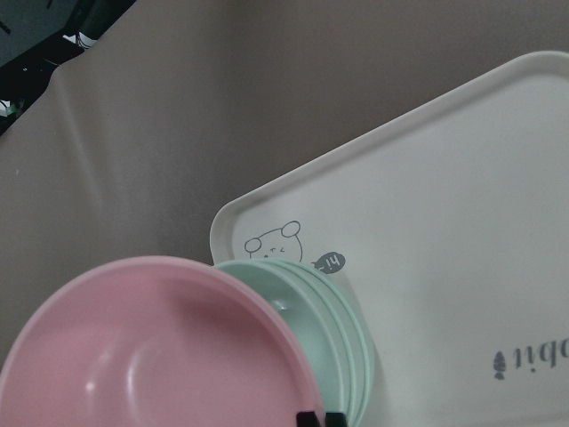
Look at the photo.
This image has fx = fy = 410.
| camera-to-spot at pixel [227, 380] distance | 21cm |
| d(the spot at pixel [162, 399], the spot at pixel [227, 380]) | 4cm |
| the spot at pixel [424, 244] z-depth | 29cm |
| the spot at pixel [308, 167] vs the spot at pixel [80, 281] depth delta | 13cm |
| relative depth the spot at pixel [356, 80] wrt the spot at pixel [162, 399] | 11cm |
| the spot at pixel [159, 290] distance from viewpoint | 21cm |
